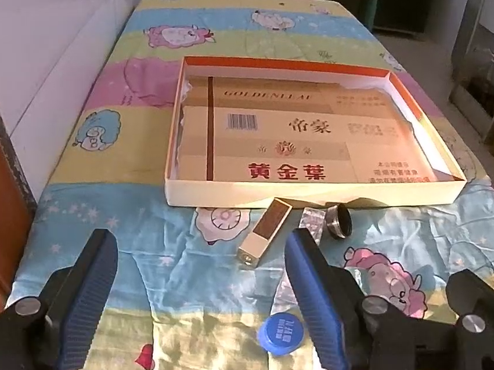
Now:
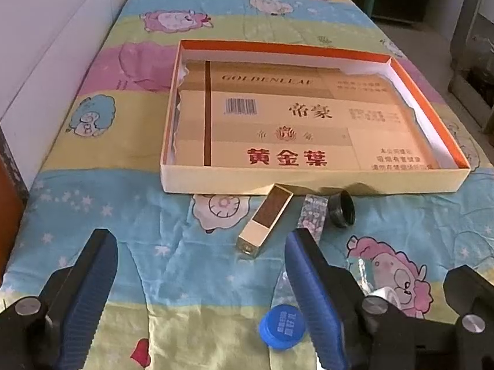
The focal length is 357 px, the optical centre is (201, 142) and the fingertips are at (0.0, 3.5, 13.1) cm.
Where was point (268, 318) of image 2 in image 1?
[267, 325]
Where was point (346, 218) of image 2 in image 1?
[343, 230]
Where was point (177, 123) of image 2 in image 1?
[180, 138]
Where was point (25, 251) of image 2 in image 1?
[33, 261]
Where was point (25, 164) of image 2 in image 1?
[33, 177]
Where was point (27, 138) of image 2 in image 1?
[36, 152]
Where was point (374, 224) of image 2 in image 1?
[370, 235]
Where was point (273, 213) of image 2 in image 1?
[273, 225]
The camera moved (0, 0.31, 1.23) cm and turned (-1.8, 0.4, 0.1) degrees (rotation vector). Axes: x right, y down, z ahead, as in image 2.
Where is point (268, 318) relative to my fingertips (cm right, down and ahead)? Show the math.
Match in image 1: (267, 325)
Lens distortion: too large to triangulate
Estimated depth ≈ 20.4 cm
Right of the camera ≈ 4.2 cm
Down from the camera ≈ 11.1 cm
From the fingertips = (right, down, depth) - fingertips = (4.2, 11.1, 20.4) - (0.0, 3.5, 13.1) = (4.2, 7.6, 7.3) cm
Between the fingers? no
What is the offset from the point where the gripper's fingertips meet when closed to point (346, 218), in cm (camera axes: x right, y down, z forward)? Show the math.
Match in image 1: (343, 230)
Lens distortion: too large to triangulate
Estimated depth ≈ 26.3 cm
Right of the camera ≈ 11.5 cm
Down from the camera ≈ 6.0 cm
From the fingertips = (right, down, depth) - fingertips = (11.5, 6.0, 26.3) - (0.0, 3.5, 13.1) = (11.5, 2.5, 13.2) cm
Between the fingers? no
